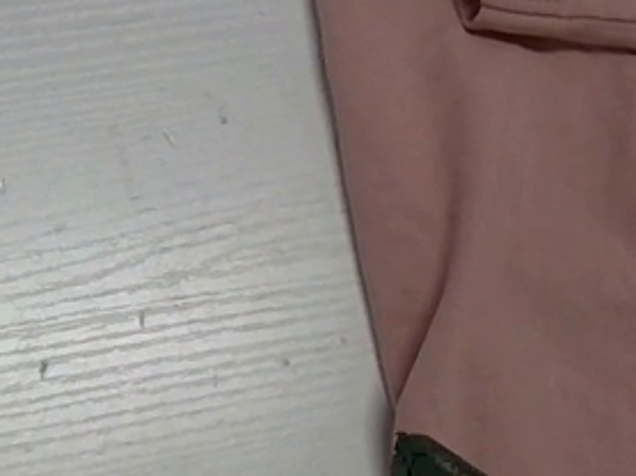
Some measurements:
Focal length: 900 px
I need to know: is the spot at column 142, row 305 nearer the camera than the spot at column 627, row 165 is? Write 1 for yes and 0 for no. 1
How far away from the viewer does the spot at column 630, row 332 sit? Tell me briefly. Around 0.286 m.
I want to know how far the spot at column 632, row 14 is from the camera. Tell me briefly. The depth is 0.302 m.
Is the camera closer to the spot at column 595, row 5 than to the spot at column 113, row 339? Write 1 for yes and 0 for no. 0
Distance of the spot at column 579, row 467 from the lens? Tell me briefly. Its depth is about 0.269 m.
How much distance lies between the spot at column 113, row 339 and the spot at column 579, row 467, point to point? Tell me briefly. approx 0.142 m
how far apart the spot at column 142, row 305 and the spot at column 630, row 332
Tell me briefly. About 0.149 m apart.
